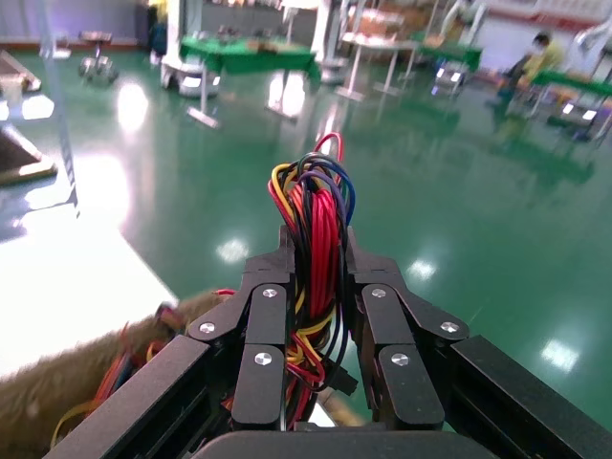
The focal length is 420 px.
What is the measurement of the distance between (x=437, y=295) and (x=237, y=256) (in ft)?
3.23

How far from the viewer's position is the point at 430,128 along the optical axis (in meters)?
4.20

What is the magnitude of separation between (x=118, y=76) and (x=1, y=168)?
120.04 inches

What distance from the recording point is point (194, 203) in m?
2.39

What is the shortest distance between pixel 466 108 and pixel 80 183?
14.493 feet

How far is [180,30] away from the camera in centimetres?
372.2

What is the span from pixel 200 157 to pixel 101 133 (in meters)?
0.81

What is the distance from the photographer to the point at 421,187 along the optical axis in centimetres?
301.1

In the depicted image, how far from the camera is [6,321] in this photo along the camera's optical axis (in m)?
0.68

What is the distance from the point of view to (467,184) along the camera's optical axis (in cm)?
318.8

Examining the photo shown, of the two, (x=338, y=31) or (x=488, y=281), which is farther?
(x=338, y=31)

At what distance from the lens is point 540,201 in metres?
3.11

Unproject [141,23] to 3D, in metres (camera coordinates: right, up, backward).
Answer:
(-1.894, 2.364, -4.707)

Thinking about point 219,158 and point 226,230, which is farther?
point 219,158

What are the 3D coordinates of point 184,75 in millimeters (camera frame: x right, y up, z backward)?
(-1111, 1404, -3757)

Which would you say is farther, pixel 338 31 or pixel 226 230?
pixel 338 31

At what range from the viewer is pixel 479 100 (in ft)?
18.33

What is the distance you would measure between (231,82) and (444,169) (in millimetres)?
2461

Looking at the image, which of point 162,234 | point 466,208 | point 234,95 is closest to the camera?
point 162,234

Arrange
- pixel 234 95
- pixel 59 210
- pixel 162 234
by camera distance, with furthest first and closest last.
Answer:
pixel 234 95, pixel 162 234, pixel 59 210

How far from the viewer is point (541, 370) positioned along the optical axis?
172.1 centimetres

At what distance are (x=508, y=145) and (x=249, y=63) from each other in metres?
2.62

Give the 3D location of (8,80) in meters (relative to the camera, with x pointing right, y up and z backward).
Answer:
(-0.992, 0.495, -1.343)
